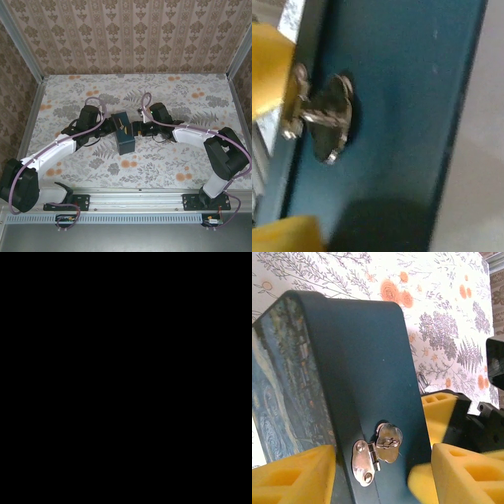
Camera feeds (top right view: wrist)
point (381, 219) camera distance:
8.2 centimeters
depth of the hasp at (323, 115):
9.8 centimeters
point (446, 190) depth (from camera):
7.3 centimeters
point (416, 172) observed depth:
7.4 centimeters
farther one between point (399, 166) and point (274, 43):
point (274, 43)
